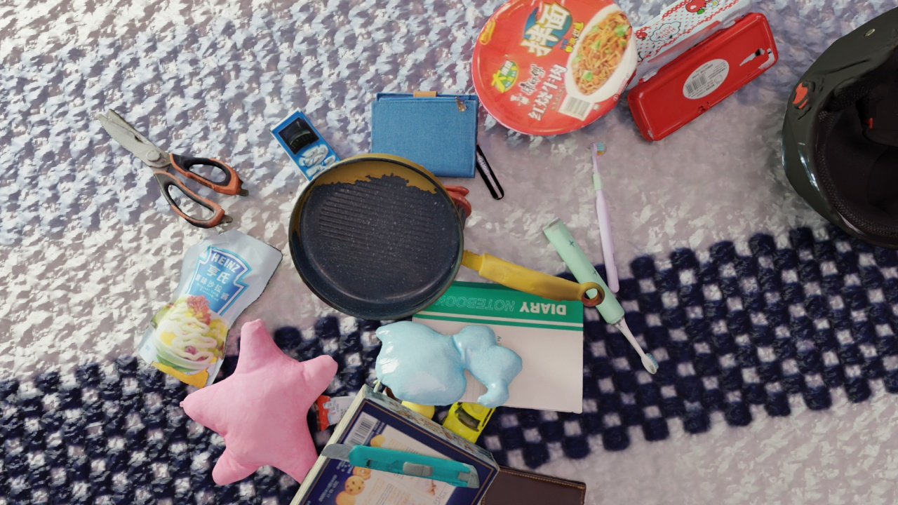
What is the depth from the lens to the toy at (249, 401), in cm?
74.9
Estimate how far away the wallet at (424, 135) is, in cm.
79.8
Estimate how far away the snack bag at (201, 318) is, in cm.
78.5
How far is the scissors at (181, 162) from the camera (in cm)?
80.7
